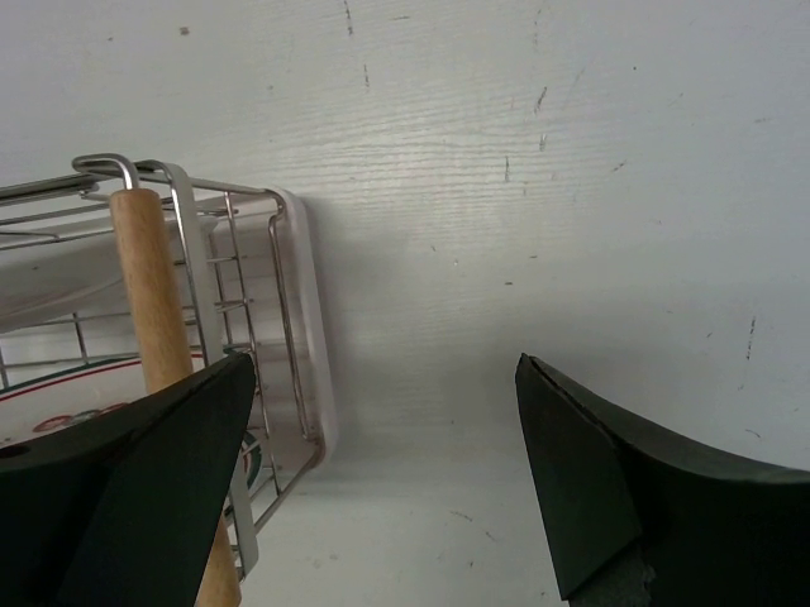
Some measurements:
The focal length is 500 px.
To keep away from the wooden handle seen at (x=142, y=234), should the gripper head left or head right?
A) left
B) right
B
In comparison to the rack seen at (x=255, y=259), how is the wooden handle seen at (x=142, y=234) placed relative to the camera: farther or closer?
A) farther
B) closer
B
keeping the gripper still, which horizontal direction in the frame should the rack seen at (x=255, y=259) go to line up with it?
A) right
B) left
A
